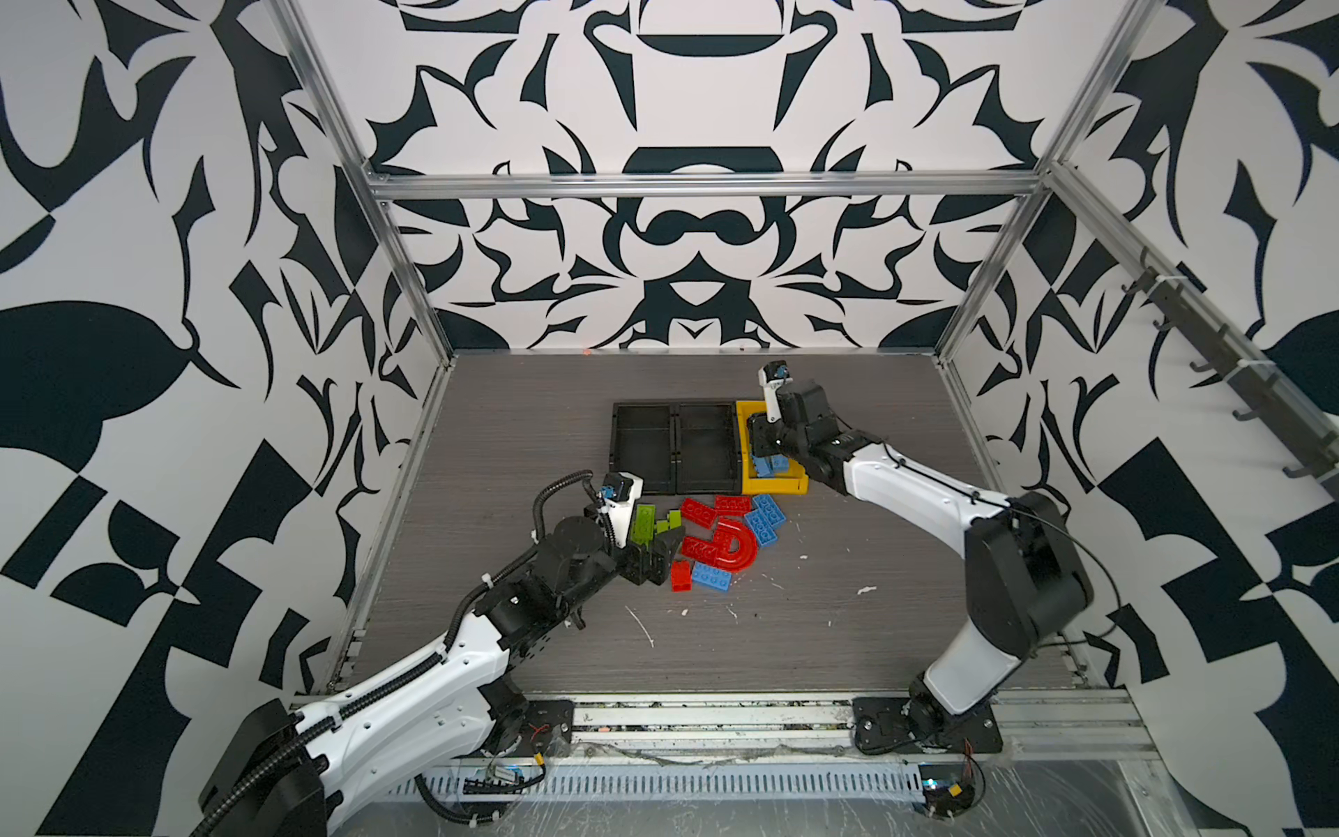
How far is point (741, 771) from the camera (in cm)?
72.9
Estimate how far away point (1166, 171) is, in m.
0.729
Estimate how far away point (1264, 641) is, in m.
0.600
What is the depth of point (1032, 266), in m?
0.997
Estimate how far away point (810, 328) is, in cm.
124.9
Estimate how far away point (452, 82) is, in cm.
84.0
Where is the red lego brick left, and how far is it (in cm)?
(692, 510), 95.7 cm
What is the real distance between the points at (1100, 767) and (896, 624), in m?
0.300
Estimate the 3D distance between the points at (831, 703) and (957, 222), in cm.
89.3
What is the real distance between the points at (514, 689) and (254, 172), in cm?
76.7
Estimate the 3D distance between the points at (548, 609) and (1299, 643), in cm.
82.5
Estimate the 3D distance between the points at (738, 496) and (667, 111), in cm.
67.1
